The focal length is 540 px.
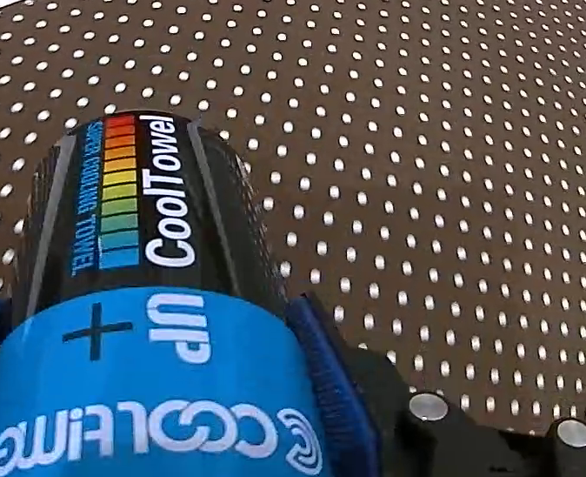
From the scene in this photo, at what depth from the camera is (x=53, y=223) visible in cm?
9.9

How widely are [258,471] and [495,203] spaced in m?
0.19

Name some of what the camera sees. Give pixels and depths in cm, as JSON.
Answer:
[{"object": "cup", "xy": [154, 352], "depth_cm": 7.6}]

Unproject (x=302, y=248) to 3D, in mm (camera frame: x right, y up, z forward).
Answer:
(3, -4, 197)

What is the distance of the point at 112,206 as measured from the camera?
98 mm

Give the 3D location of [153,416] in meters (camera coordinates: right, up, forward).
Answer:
(-0.018, -0.025, 0.070)

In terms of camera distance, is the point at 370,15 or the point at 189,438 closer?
the point at 189,438

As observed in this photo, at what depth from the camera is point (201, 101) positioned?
0.21 metres

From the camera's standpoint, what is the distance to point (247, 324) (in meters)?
0.09

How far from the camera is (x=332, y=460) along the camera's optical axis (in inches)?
3.33

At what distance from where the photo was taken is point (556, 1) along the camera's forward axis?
0.30m

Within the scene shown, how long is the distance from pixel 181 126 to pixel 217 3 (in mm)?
129

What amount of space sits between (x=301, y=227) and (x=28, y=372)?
0.443 ft

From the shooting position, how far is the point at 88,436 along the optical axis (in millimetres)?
66

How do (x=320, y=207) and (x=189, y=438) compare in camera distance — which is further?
(x=320, y=207)

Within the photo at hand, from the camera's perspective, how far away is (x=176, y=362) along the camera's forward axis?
76 millimetres

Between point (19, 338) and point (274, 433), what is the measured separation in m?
0.04

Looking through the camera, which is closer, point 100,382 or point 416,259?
point 100,382
